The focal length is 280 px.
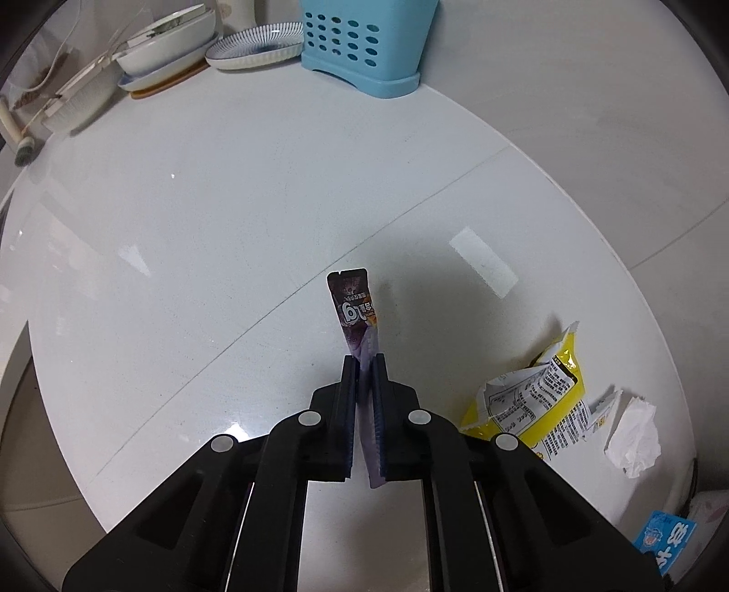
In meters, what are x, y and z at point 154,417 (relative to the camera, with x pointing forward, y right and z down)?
(0.139, -0.140, 0.079)

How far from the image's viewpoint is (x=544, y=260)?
0.647 feet

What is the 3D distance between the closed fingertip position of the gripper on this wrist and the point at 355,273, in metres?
0.047

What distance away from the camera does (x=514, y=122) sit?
8.68 inches

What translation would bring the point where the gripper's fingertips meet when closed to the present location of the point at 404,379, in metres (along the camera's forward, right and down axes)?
(0.031, 0.026, 0.012)

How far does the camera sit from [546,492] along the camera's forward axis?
43mm

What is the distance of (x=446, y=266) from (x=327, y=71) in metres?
0.279

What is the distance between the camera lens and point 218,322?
0.164 m

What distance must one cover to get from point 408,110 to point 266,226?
197 millimetres

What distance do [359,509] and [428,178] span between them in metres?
0.245

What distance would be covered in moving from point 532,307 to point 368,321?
0.139 meters

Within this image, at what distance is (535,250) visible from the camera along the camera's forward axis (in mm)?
199

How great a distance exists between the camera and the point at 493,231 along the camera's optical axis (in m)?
0.201

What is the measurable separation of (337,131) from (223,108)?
15.0 centimetres

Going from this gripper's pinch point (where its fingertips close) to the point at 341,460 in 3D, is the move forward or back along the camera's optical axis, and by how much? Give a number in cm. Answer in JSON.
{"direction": "back", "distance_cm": 6.8}

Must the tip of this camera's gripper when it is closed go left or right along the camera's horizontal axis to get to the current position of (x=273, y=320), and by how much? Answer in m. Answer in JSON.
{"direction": "left", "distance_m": 0.054}

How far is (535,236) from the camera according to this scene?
0.204 m

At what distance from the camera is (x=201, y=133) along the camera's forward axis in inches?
8.67

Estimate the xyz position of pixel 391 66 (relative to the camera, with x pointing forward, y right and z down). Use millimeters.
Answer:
(214, 30, -241)

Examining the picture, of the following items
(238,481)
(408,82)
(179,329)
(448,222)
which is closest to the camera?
(238,481)

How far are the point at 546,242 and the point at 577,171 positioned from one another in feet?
0.320

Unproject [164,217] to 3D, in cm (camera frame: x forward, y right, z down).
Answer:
(18.6, -16.5, -7.0)

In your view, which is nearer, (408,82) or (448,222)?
(448,222)

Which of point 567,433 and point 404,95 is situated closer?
point 567,433

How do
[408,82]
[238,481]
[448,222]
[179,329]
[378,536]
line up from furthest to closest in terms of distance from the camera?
[408,82]
[448,222]
[179,329]
[378,536]
[238,481]

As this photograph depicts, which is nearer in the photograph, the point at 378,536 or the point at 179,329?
the point at 378,536

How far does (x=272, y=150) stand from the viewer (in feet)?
0.696
